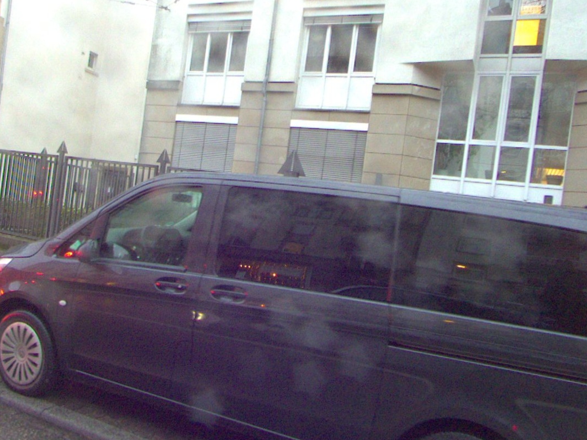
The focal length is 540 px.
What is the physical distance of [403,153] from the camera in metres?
14.0

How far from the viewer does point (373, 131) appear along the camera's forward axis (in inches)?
562

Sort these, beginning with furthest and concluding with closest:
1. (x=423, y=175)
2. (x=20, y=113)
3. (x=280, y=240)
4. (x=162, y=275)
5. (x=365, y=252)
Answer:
(x=20, y=113)
(x=423, y=175)
(x=162, y=275)
(x=280, y=240)
(x=365, y=252)

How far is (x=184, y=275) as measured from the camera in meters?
3.51

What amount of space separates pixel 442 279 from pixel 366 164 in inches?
450

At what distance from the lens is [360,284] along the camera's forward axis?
10.3ft

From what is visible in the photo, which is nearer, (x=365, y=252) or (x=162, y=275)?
(x=365, y=252)

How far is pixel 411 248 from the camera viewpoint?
10.3 ft

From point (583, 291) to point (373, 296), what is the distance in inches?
39.2

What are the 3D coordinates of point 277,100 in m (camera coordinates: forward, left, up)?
(15.23, 0.48, 3.21)

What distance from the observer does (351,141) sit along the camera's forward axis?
14.5 meters

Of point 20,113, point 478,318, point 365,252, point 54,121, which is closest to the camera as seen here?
point 478,318

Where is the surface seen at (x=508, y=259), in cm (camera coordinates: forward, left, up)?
(293, -108, -20)

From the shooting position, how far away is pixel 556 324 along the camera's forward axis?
2766 mm

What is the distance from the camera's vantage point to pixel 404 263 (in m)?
3.06

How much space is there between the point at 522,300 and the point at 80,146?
2426 centimetres

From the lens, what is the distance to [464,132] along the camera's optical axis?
1492 centimetres

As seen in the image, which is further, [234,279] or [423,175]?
[423,175]

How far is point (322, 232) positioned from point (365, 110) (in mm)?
11728

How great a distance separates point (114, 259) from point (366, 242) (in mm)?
1848

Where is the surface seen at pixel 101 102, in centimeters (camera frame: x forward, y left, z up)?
(2485, 910, 535)

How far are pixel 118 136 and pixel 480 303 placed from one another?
77.6 feet

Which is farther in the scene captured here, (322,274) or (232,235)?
(232,235)
